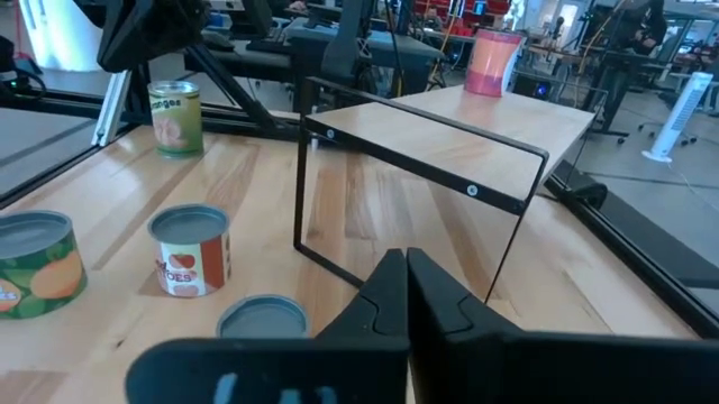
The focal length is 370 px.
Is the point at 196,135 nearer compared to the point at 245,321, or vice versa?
the point at 245,321

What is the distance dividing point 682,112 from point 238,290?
14.753 feet

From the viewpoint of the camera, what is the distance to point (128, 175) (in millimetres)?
485

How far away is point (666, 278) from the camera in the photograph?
1.359 feet

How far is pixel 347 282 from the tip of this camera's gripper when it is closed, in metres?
0.260

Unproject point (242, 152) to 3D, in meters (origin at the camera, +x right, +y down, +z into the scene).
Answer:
(-0.199, -0.088, 0.601)

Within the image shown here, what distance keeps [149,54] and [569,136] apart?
416 millimetres

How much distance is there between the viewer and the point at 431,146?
30.2 centimetres

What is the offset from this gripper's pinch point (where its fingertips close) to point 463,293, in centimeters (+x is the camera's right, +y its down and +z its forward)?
(1.0, 0.0, -3.4)

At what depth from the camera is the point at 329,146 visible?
0.672 m

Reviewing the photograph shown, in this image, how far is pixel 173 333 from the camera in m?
0.282

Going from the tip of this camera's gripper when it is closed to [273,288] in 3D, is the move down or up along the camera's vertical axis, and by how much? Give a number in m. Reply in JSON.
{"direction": "down", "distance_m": 0.059}

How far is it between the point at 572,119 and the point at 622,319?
0.257 m

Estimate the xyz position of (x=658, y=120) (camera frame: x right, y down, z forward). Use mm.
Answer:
(3159, -908, 3855)

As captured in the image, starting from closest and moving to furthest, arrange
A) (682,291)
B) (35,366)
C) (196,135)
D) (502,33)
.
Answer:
1. (35,366)
2. (682,291)
3. (502,33)
4. (196,135)

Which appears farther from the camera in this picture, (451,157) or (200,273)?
(200,273)

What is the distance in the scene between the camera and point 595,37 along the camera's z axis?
3.414 m

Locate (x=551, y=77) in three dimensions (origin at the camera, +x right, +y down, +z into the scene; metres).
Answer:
(1.886, -1.280, 3.632)

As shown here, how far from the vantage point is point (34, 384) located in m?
0.235

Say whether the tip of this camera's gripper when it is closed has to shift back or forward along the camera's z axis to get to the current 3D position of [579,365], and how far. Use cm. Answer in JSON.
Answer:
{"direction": "back", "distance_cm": 7.4}

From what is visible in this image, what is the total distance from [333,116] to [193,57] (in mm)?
433

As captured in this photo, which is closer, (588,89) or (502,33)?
(502,33)

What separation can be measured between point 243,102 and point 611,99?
411.6 cm

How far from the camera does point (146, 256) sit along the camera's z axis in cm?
35.4

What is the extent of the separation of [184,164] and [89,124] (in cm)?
24.5

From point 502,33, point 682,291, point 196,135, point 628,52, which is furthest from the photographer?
point 628,52

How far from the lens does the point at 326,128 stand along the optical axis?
12.36 inches
